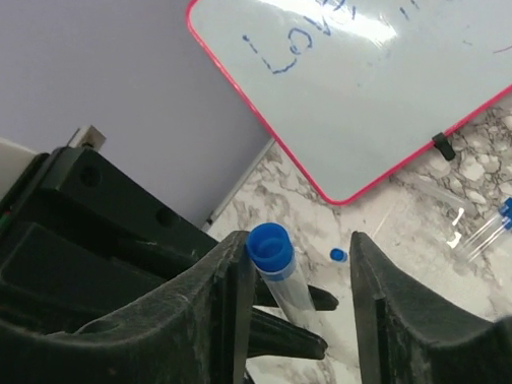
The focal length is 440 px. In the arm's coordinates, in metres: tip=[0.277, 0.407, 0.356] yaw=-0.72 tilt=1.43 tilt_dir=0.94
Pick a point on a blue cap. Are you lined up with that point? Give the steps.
Blue cap: pixel (268, 242)
Spot straight below the gripper: (508, 366)
Offset right in the picture ≈ 0.002 m
Offset up in the picture ≈ -0.009 m (measured parallel to the ground, though from here the point appears above the landing spot)
Picture right, in the arm's axes = (cos(yaw), sin(yaw)) = (cos(-0.72), sin(-0.72)) = (0.752, -0.659)
Picture up, in the arm's axes = (-sin(yaw), cos(yaw)) = (0.659, 0.752)
Move = offset right × picture right + offset up × picture up = 0.002 × (0.752, -0.659) + (-0.009) × (0.659, 0.752) = (-0.004, -0.008) m
Goal = tip + move = (0.277, 0.407) + (-0.004, -0.008) = (0.273, 0.399) m
Length of the move = √((-0.004)² + (-0.008)²) = 0.009 m
Lined up (within 0.02 m)? 0.009 < 0.02, so yes
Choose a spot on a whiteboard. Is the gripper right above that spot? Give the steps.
Whiteboard: pixel (370, 35)
Spot straight below the gripper: (508, 366)
Offset right in the picture ≈ -0.047 m
Offset up in the picture ≈ 0.325 m
Picture right, in the arm's axes = (cos(yaw), sin(yaw)) = (cos(-0.72), sin(-0.72)) = (0.752, -0.659)
Picture up, in the arm's axes = (-sin(yaw), cos(yaw)) = (0.659, 0.752)
Move = offset right × picture right + offset up × picture up = -0.047 × (0.752, -0.659) + 0.325 × (0.659, 0.752) = (0.179, 0.275) m
Goal = tip + move = (0.277, 0.407) + (0.179, 0.275) = (0.456, 0.682) m
Length of the move = √(0.179² + 0.275²) = 0.328 m
Lined up (within 0.02 m)? 0.328 ≥ 0.02, so no
